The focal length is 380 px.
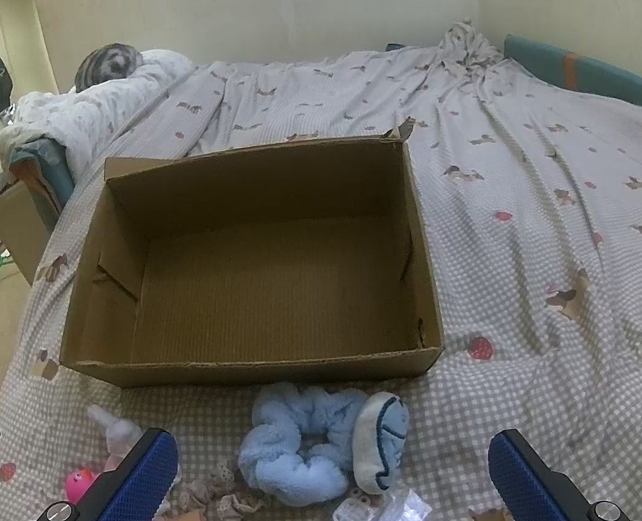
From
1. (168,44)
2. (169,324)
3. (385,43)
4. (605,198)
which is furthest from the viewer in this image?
(385,43)

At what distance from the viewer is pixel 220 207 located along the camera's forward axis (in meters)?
0.372

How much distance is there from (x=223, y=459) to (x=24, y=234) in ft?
3.034

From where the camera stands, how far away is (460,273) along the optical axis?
1.219 ft

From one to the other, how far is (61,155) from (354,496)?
720 millimetres

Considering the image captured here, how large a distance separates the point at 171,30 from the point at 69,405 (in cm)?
172.1

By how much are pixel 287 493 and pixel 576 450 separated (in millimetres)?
204

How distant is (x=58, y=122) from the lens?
550mm

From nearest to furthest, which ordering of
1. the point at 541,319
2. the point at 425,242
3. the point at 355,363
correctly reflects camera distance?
the point at 355,363 → the point at 425,242 → the point at 541,319

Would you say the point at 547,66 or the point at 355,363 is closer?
the point at 355,363

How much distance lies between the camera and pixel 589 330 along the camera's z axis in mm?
262

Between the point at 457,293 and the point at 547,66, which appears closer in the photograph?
the point at 457,293

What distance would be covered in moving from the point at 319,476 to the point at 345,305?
6.65 inches

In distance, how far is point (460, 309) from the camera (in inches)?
13.33

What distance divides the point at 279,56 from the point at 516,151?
1.357 m

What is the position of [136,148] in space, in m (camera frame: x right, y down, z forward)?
(-0.385, -0.252, 0.701)

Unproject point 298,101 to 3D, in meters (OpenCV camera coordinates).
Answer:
(-0.064, -0.445, 0.978)

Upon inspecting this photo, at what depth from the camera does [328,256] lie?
1.212 ft

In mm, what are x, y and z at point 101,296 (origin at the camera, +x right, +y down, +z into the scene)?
(-202, 25, 301)

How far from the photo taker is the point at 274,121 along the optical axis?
832mm

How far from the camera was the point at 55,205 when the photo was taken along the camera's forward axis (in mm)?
570

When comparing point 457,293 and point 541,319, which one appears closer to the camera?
point 541,319

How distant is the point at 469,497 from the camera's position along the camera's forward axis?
0.194 m
